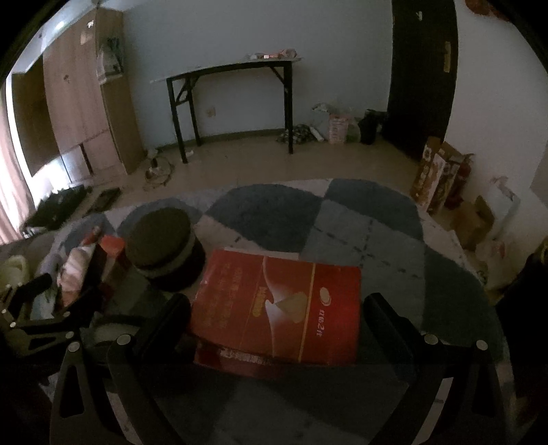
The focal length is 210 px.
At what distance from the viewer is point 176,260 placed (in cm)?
16.4

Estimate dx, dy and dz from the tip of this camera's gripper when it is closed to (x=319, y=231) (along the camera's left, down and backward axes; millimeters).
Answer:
(-45, -42, -92)

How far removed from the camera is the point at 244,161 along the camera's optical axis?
1479 mm

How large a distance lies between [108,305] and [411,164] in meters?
2.051

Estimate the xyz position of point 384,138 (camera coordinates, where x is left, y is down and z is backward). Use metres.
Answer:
(-1.166, -1.045, -1.900)

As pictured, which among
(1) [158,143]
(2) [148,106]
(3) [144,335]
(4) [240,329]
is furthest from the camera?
(1) [158,143]

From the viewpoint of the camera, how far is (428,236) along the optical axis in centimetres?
20.5

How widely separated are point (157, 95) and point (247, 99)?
2.711 feet

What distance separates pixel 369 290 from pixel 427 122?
185.6cm

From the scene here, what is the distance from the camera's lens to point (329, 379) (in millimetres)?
129

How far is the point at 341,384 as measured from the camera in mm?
125

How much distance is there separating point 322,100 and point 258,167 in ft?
3.237

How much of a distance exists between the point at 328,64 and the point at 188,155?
1.462 meters

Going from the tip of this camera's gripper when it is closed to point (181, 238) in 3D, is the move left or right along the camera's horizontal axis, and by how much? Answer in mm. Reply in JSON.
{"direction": "left", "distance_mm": 78}

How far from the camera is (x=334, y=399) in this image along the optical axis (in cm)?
11.9

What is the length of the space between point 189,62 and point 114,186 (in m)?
1.209

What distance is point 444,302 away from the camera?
0.149m

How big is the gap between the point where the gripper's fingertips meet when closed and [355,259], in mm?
99

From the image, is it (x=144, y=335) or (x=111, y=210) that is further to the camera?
(x=111, y=210)

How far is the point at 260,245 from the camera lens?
0.217 meters

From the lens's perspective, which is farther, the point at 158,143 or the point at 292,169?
the point at 158,143

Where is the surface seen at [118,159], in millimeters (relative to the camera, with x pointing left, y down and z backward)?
(1312, -660, -1375)

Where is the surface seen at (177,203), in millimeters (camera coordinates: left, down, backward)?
(151, -53, -308)

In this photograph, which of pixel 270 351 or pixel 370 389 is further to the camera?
pixel 370 389

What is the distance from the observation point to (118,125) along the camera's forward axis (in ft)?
4.116

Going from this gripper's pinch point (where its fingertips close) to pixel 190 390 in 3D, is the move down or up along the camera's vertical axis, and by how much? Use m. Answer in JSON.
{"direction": "down", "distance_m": 0.084}

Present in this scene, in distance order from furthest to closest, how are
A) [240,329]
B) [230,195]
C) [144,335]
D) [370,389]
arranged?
[230,195] > [370,389] > [240,329] > [144,335]
